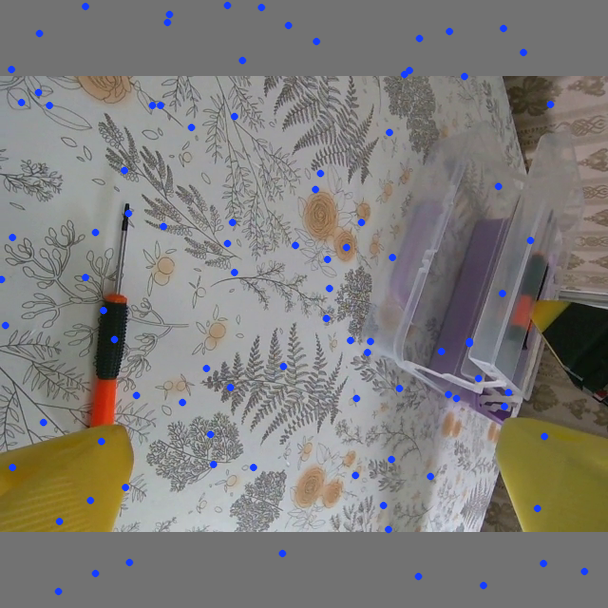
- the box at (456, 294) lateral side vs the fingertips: right
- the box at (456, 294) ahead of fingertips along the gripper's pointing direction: 382mm
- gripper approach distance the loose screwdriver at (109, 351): 99mm
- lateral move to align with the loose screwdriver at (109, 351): 110mm to the left
